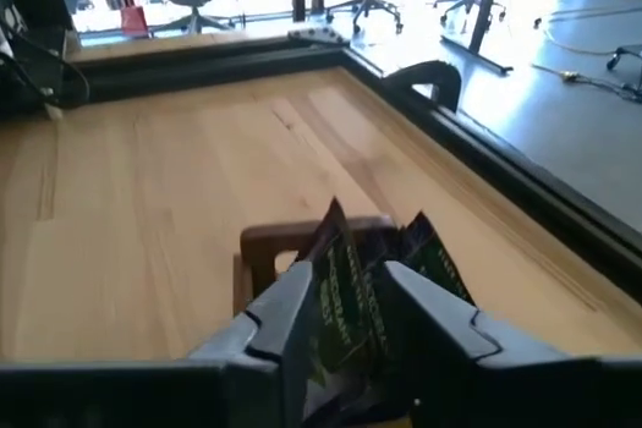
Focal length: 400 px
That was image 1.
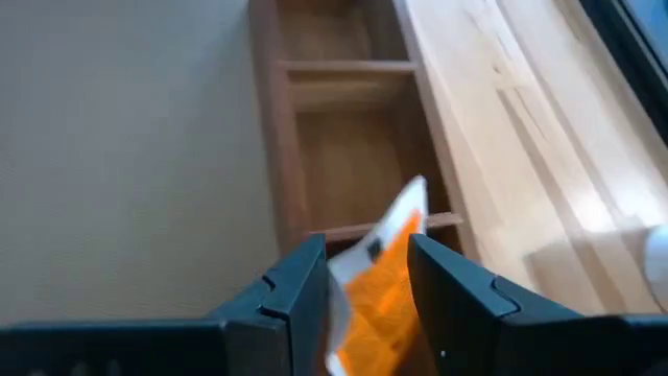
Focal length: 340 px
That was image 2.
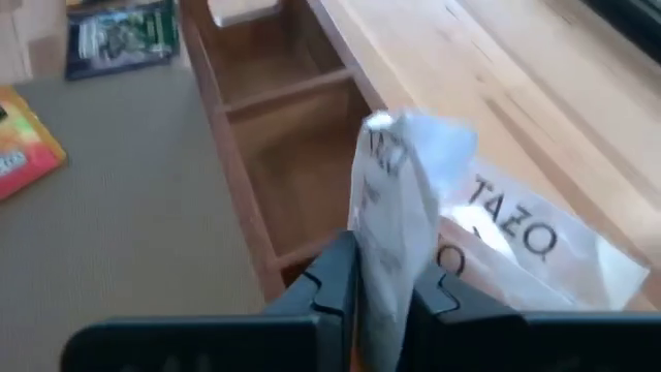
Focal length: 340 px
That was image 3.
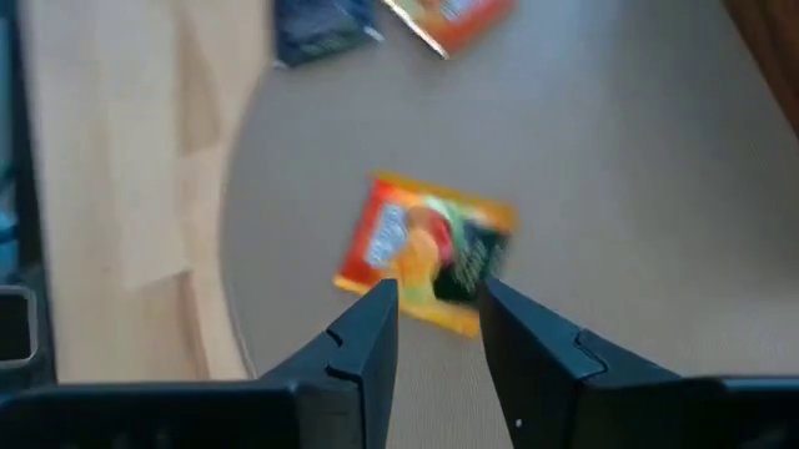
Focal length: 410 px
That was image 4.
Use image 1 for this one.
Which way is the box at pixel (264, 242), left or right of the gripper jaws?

Left

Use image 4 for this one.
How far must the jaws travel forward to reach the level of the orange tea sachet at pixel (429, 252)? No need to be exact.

9 centimeters

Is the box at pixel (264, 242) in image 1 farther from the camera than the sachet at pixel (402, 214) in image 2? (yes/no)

Yes

